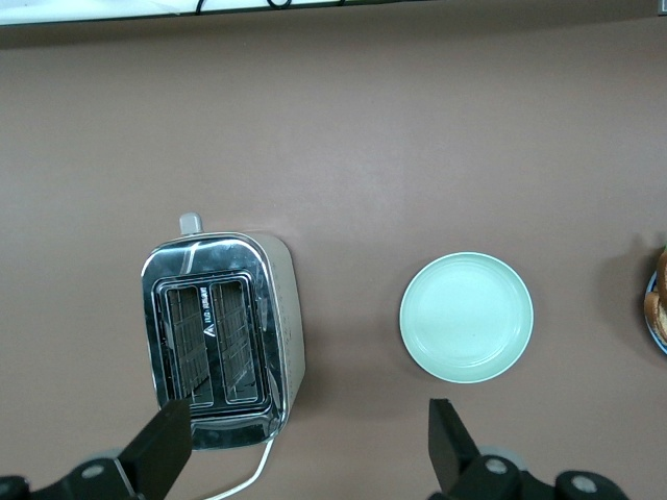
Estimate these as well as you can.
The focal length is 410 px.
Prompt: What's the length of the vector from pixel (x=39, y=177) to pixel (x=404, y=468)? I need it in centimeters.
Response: I get 74.8 cm.

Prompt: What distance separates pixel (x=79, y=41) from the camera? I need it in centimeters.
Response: Roughly 62.8 cm from the viewpoint.

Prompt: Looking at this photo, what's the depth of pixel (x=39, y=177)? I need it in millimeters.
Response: Roughly 642 mm from the viewpoint.

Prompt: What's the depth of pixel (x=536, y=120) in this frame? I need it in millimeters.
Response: Roughly 606 mm from the viewpoint.

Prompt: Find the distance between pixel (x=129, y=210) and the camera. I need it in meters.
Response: About 0.639 m from the camera.

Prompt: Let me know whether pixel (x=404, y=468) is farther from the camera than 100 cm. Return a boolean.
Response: False

